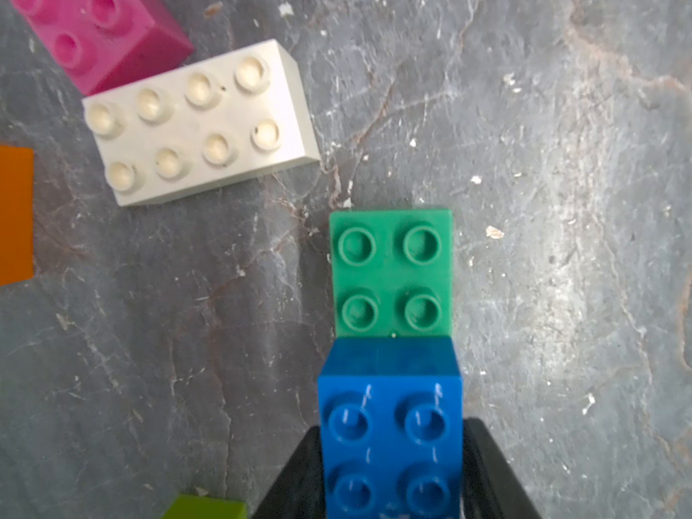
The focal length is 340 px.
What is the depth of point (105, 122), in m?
0.103
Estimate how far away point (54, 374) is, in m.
0.141
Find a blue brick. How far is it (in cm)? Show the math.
Position in the image: (391, 383)
Endpoints: (323, 451), (461, 451)
Apparent span = 461 - 323 = 138 px
True span ≈ 3.2 cm
Depth = focal length * true span / apparent span = 340 * 3.2 / 138 = 7.9 cm
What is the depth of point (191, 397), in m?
0.140
